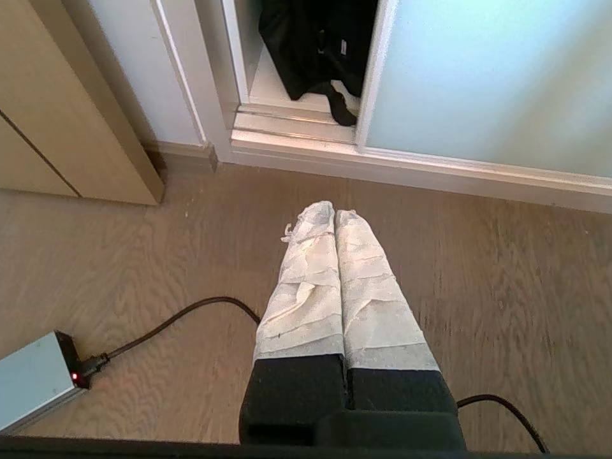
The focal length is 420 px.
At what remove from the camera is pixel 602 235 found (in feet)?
2.662

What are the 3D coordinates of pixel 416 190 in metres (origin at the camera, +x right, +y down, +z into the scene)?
(0.224, -0.079, 0.845)

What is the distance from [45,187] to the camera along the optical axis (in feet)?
2.492

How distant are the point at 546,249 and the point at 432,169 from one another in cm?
26.4

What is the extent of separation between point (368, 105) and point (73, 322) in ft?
2.085

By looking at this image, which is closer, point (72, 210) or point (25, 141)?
point (25, 141)

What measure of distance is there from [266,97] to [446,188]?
410 mm

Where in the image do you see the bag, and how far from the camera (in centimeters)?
(315, 44), 77.6 centimeters

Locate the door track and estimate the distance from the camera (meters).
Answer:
[456,174], 0.802 meters

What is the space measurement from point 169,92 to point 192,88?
1.54 inches

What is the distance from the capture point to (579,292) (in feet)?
2.493

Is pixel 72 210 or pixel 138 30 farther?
pixel 72 210

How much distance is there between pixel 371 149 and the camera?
2.624 ft

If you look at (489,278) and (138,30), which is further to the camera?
(489,278)

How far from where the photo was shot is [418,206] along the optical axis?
83.0 centimetres

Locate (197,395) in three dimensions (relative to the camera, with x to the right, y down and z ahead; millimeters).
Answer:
(-179, 274, 668)

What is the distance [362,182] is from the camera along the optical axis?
851 millimetres

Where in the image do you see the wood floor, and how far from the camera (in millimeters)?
(519, 287), 762 millimeters

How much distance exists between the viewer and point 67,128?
583 mm

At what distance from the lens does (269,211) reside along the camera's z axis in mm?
817
